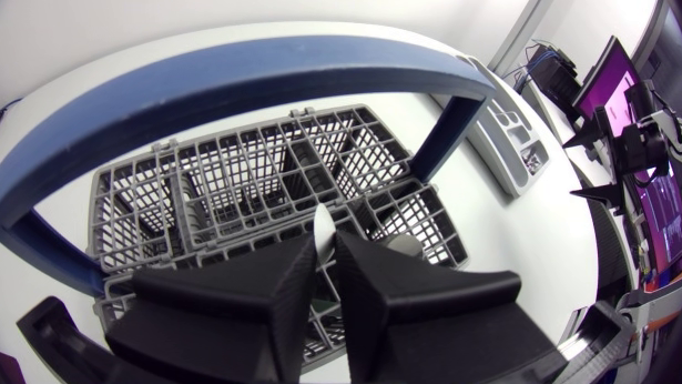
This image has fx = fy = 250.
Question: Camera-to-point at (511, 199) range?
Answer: About 0.384 metres.

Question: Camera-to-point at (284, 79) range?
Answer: About 0.043 metres.

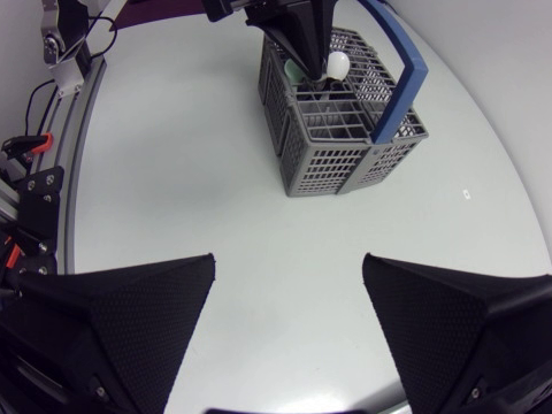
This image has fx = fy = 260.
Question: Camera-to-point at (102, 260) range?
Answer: About 0.265 metres.

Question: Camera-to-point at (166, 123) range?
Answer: About 0.352 metres.

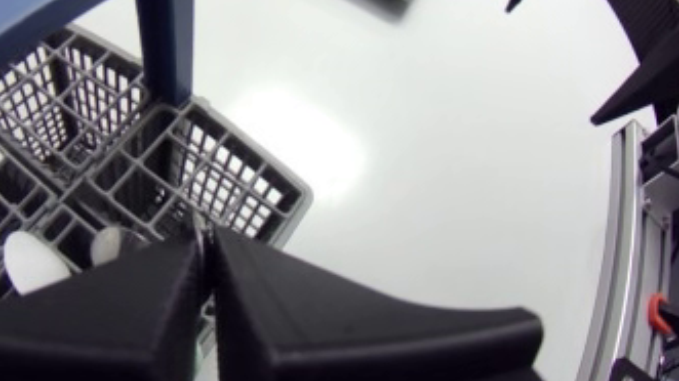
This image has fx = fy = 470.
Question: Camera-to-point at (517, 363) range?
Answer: About 0.049 metres.

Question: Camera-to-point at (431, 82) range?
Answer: About 0.408 metres.

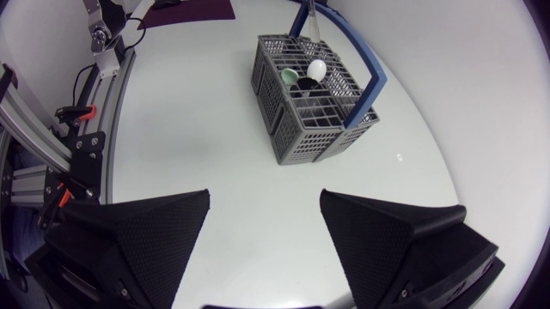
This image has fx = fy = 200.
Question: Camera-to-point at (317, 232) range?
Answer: About 0.289 metres.

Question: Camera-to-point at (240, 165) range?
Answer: About 0.321 metres.

